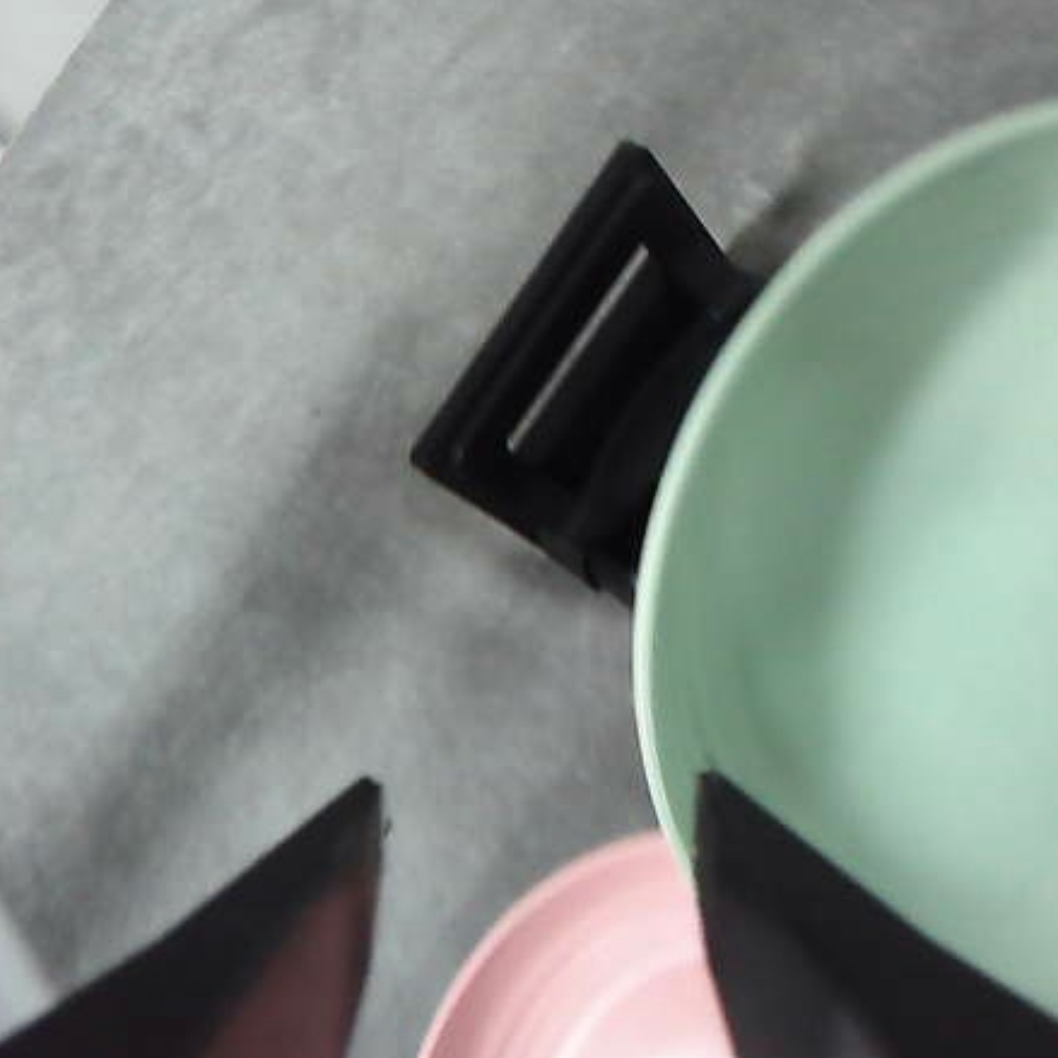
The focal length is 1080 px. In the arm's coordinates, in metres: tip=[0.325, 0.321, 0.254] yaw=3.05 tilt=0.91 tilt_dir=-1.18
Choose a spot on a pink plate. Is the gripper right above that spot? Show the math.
Pink plate: at (579, 1018)
Where the gripper would land: (944, 937)
Offset right in the image ≈ -0.104 m
Offset up in the image ≈ -0.022 m
Image right, in the arm's axes = (cos(yaw), sin(yaw)) = (cos(3.05), sin(3.05)) = (-0.996, 0.091)
Image up, in the arm's axes = (-sin(yaw), cos(yaw)) = (-0.091, -0.996)
Move = offset right × image right + offset up × image up = -0.104 × (-0.996, 0.091) + (-0.022) × (-0.091, -0.996) = (0.106, 0.012) m
Goal = tip + move = (0.325, 0.321) + (0.106, 0.012) = (0.431, 0.333) m
Distance to move = √(0.106² + 0.012²) = 0.107 m
Lined up (within 0.02 m)? 0.107 ≥ 0.02, so no
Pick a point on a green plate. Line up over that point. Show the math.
Green plate: at (960, 591)
Where the gripper would land: (944, 937)
Offset right in the image ≈ 0.029 m
Offset up in the image ≈ 0.068 m
Image right, in the arm's axes = (cos(yaw), sin(yaw)) = (cos(3.05), sin(3.05)) = (-0.996, 0.091)
Image up, in the arm's axes = (-sin(yaw), cos(yaw)) = (-0.091, -0.996)
Move = offset right × image right + offset up × image up = 0.029 × (-0.996, 0.091) + 0.068 × (-0.091, -0.996) = (-0.035, -0.065) m
Goal = tip + move = (0.325, 0.321) + (-0.035, -0.065) = (0.290, 0.256) m
Distance to move = √((-0.035)² + (-0.065)²) = 0.074 m
Lined up before the move (within 0.02 m)? 0.074 ≥ 0.02, so no
